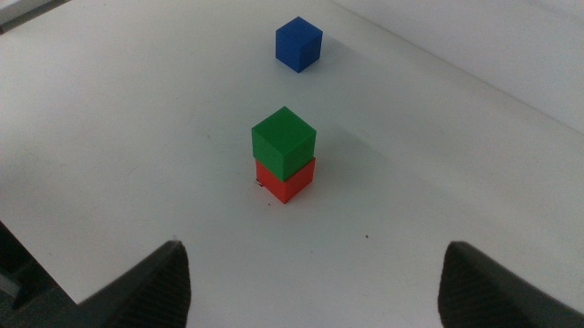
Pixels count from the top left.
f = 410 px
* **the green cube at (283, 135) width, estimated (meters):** 0.070
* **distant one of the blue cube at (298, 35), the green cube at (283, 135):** blue cube
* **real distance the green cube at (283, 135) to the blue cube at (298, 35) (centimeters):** 21.8
